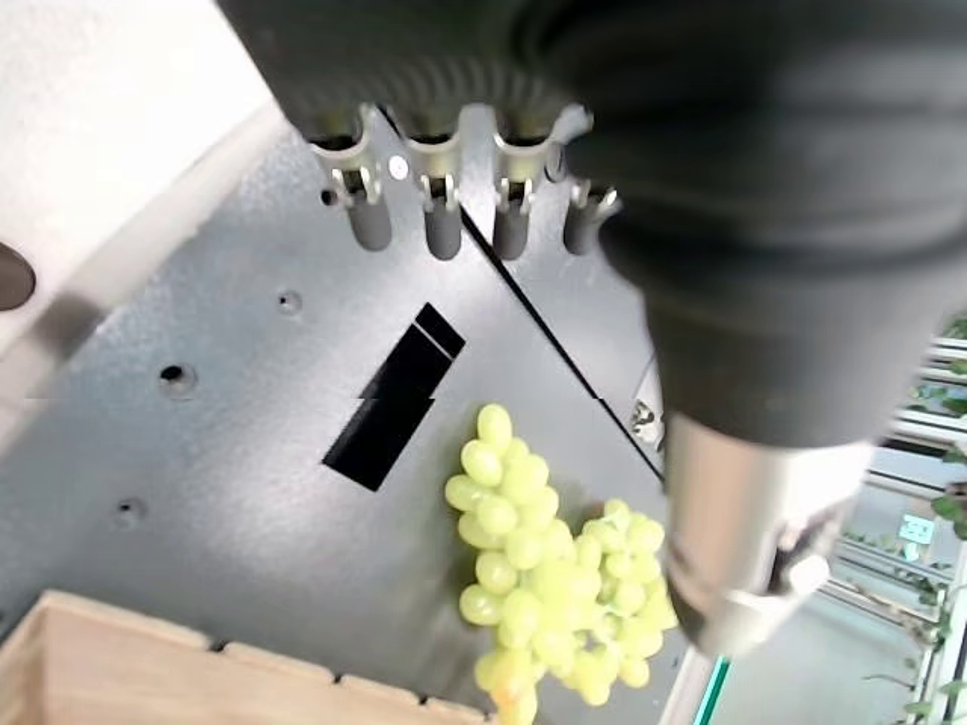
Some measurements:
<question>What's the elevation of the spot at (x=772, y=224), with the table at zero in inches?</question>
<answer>7 inches</answer>
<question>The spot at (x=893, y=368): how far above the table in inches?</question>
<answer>7 inches</answer>
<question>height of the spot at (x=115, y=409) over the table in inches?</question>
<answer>0 inches</answer>
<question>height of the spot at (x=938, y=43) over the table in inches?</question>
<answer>7 inches</answer>
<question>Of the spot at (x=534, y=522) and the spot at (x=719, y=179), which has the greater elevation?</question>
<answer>The spot at (x=719, y=179)</answer>
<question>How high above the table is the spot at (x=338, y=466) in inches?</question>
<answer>0 inches</answer>
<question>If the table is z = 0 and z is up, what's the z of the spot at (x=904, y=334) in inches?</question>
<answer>7 inches</answer>
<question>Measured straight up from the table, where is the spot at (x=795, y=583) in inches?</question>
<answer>7 inches</answer>
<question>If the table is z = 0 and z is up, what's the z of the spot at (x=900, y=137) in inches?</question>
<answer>7 inches</answer>
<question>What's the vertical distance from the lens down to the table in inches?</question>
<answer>8 inches</answer>
